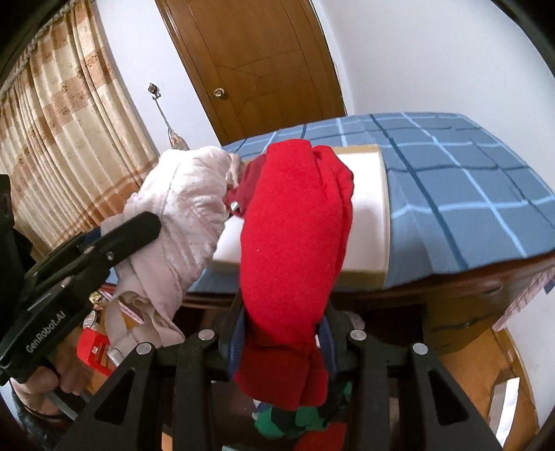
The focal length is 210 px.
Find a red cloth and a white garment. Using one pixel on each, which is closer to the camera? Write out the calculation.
Red cloth: pixel (299, 215), depth ≈ 9.4 cm
White garment: pixel (186, 190), depth ≈ 11.8 cm
Comparison: 9.4 < 11.8
Closer: red cloth
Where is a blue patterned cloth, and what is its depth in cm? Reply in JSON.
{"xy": [459, 217], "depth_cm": 19.2}
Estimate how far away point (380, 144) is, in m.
0.37
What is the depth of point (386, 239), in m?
0.19
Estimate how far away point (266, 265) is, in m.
0.09
